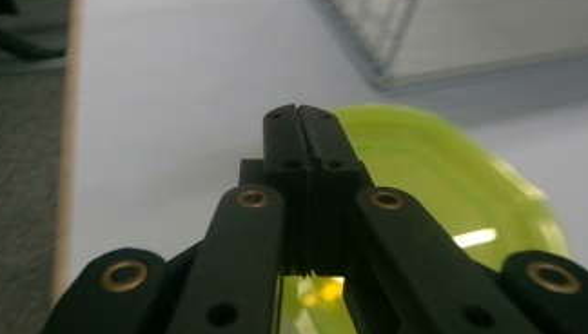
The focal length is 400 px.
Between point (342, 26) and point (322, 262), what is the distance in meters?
0.245

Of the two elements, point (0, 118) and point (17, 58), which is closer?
point (0, 118)

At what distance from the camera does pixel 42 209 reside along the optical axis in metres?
0.960

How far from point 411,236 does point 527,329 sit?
2.2 cm

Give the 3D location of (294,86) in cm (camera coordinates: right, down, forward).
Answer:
(0.0, -5.3, 25.7)

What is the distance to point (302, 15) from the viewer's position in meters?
0.305

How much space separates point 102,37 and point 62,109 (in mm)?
1065

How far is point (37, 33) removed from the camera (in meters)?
1.260

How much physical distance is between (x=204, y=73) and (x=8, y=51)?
129.7cm

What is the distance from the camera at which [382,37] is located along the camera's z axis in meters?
0.276

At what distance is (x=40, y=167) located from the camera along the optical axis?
103.0cm

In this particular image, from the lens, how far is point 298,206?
8.8cm

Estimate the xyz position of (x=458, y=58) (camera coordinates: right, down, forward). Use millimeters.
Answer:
(111, -73, 269)

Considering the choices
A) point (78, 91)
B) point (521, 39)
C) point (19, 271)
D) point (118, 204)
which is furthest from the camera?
point (19, 271)

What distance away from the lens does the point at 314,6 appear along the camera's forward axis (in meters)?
0.315

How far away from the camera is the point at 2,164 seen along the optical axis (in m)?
1.020

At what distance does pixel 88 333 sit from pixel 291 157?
5.4cm

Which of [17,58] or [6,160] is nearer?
[6,160]

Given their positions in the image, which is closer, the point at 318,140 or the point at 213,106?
the point at 318,140

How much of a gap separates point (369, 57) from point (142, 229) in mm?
184

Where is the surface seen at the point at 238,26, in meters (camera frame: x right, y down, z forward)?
(-0.042, -0.106, 0.289)

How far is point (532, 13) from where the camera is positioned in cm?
31.9

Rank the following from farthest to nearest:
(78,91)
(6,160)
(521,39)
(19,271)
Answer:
(6,160) > (19,271) > (521,39) > (78,91)
